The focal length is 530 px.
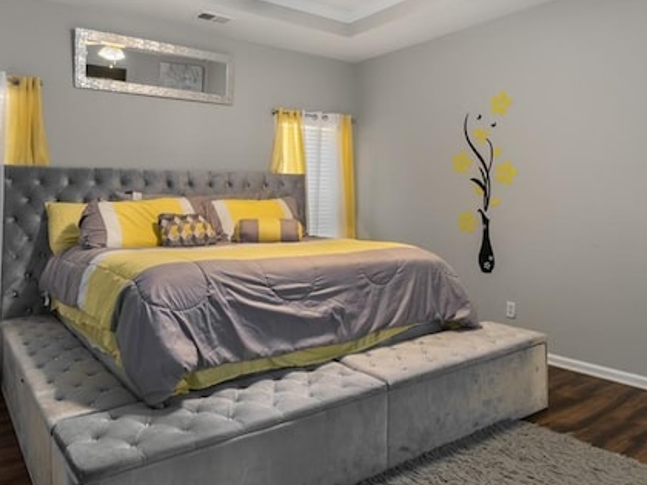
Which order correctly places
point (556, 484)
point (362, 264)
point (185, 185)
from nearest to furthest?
1. point (556, 484)
2. point (362, 264)
3. point (185, 185)

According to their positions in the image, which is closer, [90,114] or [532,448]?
[532,448]

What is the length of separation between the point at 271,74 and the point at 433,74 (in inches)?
58.1

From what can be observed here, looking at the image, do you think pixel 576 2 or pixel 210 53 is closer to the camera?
pixel 576 2

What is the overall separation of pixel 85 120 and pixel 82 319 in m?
1.81

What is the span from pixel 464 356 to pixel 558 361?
64.0 inches

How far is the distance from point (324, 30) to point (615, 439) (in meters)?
3.56

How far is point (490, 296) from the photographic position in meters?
4.36

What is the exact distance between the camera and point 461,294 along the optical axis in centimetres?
314

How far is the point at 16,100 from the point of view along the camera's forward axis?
3.47 m

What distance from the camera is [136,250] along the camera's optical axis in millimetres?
2999

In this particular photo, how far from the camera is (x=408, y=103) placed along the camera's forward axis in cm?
495

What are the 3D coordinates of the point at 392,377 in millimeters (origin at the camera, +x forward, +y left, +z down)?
(2364, -296, 585)

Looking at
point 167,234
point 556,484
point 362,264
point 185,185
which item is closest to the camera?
point 556,484

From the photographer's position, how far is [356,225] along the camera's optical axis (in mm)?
5609

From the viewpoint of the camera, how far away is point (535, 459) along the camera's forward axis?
2.48 meters

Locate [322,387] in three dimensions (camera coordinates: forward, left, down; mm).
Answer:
(2245, 5, 595)

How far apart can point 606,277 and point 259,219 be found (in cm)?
240

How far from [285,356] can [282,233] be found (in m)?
1.52

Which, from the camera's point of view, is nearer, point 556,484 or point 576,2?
point 556,484

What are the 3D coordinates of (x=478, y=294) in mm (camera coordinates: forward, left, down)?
(4451, -1272, 423)

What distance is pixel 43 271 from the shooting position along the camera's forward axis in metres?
3.48

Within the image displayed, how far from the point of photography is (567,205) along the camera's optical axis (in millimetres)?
3794
